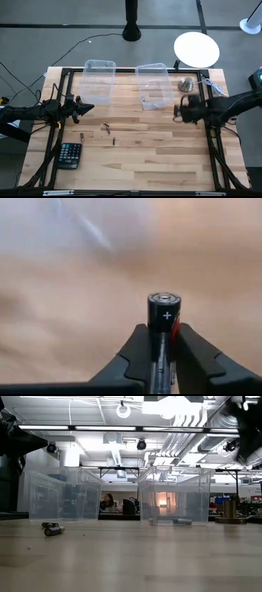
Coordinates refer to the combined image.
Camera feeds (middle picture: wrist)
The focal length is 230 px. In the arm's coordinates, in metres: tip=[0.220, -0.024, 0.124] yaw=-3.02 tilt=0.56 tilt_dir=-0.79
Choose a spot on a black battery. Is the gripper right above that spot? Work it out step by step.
Black battery: at (163, 309)
Spot straight below the gripper: (200, 323)
Error right in the picture ≈ 0.007 m, after correcting for the viewing angle (in raw pixels, the point is left of the landing spot)
Error up in the picture ≈ 0.012 m
Picture right, in the arm's axes = (cos(yaw), sin(yaw)) = (cos(-3.02), sin(-3.02)) = (-0.993, -0.121)
Picture up, in the arm's axes = (-sin(yaw), cos(yaw)) = (0.121, -0.993)
Move = error right × picture right + error up × picture up = 0.007 × (-0.993, -0.121) + 0.012 × (0.121, -0.993) = (-0.005, -0.013) m
Target = tip + move = (0.220, -0.024) + (-0.005, -0.013) = (0.215, -0.037) m
Distance to move = √((-0.005)² + (-0.013)²) = 0.014 m
Lined up (within 0.02 m)? 0.014 < 0.02, so yes
